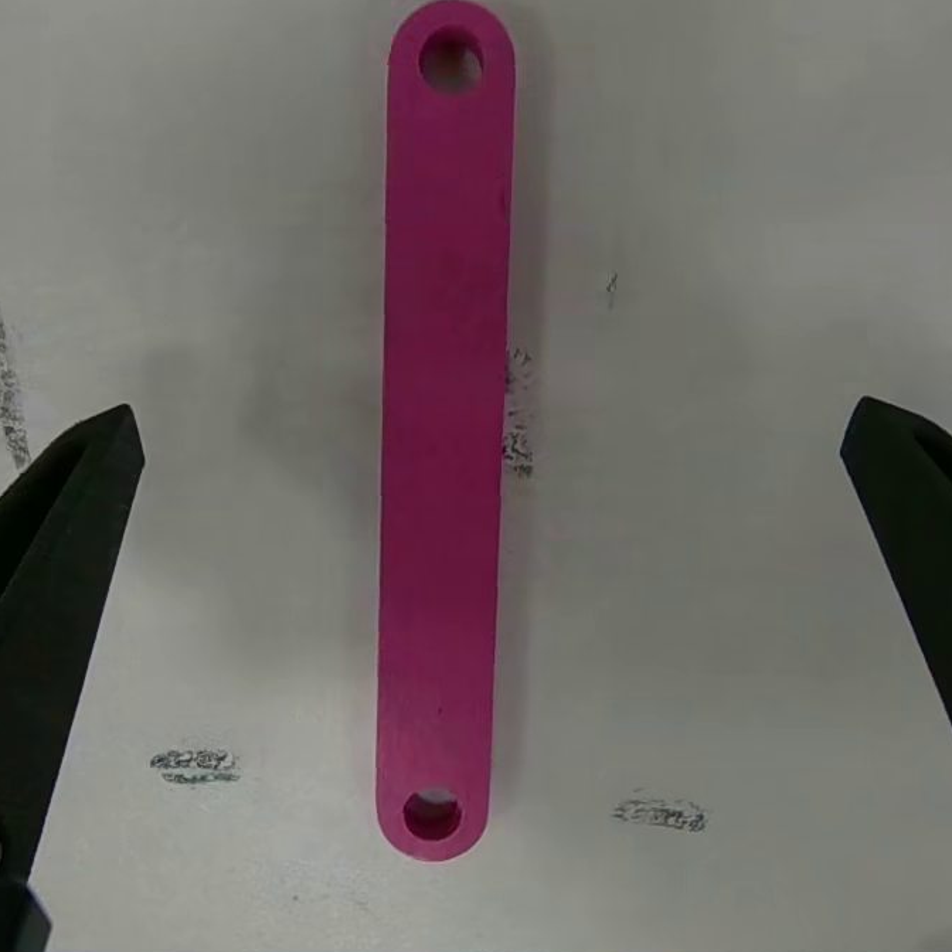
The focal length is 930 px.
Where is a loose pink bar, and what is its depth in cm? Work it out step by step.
Location: (441, 421)
Edges: (382, 428), (505, 431)
Apparent span = sqrt((505 - 382)**2 + (431 - 428)**2) = 123 px
Actual span ~ 1.8 cm
Depth = focal length * actual span / apparent span = 930 * 1.8 / 123 = 13.6 cm
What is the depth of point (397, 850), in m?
0.153
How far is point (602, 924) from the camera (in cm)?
15.4
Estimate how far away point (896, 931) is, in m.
0.153
